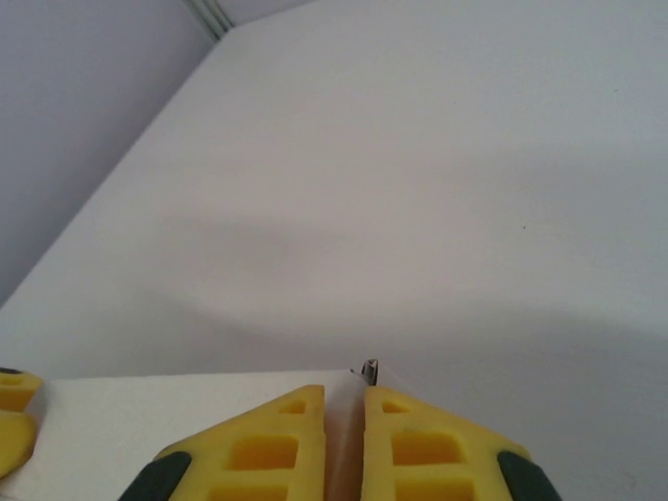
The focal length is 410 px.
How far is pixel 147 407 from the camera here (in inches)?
5.47

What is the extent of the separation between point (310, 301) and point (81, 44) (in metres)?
0.594

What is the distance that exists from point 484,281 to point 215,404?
0.134 meters

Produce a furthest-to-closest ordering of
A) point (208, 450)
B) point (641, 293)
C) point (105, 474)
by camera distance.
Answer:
point (641, 293) > point (105, 474) > point (208, 450)

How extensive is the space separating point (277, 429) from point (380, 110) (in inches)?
11.43

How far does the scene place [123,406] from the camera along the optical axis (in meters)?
0.144

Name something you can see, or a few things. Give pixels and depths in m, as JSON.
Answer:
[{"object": "paper box", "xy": [157, 418], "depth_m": 0.134}]

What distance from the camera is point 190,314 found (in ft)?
0.989

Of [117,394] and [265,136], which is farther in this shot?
[265,136]

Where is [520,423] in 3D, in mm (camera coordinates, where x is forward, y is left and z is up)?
(157, -71, -67)

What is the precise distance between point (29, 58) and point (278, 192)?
476 mm

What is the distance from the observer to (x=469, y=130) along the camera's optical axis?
258mm

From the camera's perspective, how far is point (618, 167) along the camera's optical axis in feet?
0.634

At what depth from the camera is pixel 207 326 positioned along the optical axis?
285mm

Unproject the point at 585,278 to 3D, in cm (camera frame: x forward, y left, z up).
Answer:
(17.4, -10.7, -1.2)

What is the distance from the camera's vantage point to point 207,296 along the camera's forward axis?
303 millimetres

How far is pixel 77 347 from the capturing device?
362mm

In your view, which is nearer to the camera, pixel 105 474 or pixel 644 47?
pixel 105 474
